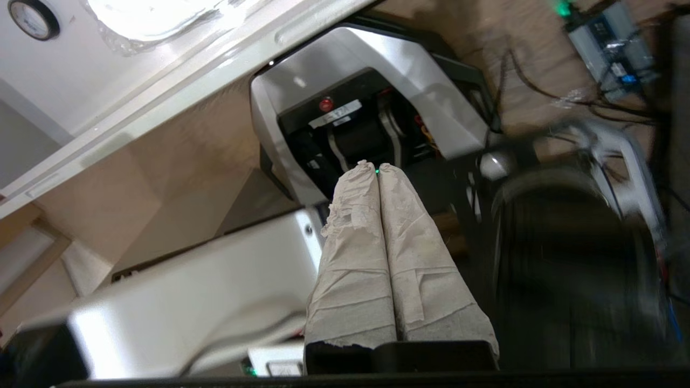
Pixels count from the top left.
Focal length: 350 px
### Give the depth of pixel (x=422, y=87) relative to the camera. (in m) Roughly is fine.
Its depth is about 0.69 metres.

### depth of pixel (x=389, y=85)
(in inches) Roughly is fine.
I'd say 28 inches.

